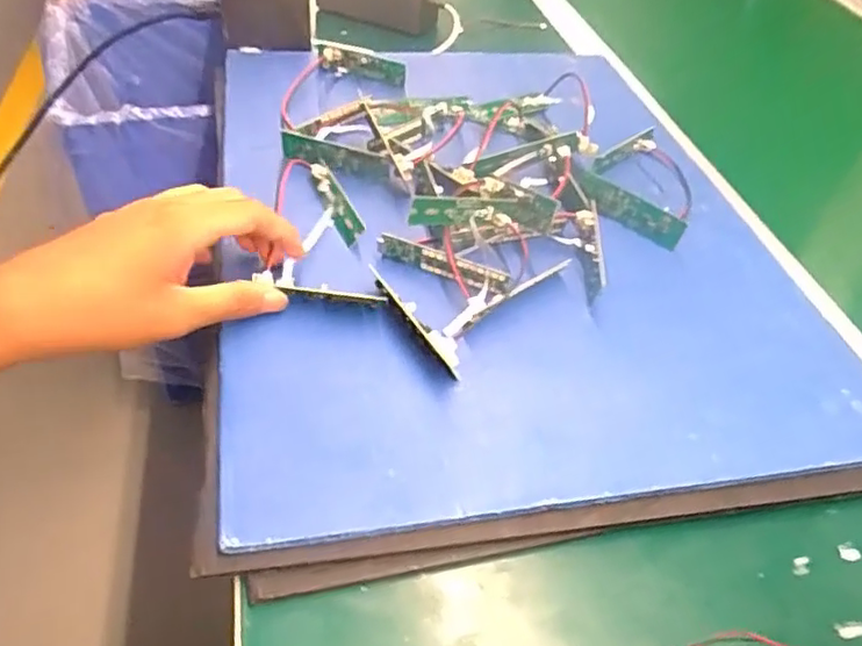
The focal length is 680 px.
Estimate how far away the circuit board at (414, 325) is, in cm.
37.7
